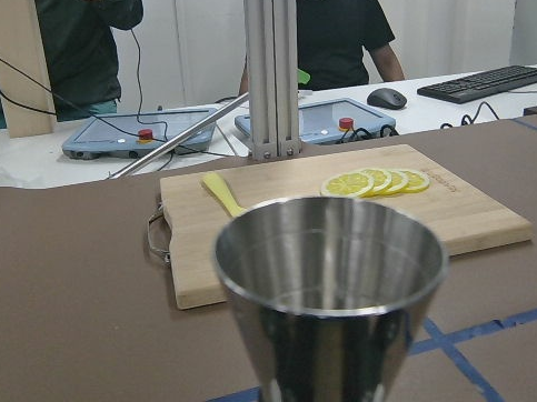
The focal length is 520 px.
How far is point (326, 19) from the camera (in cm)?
185.2
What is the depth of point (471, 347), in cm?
35.9
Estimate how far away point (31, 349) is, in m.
0.375
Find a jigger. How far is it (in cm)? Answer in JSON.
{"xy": [329, 279], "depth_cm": 15.8}
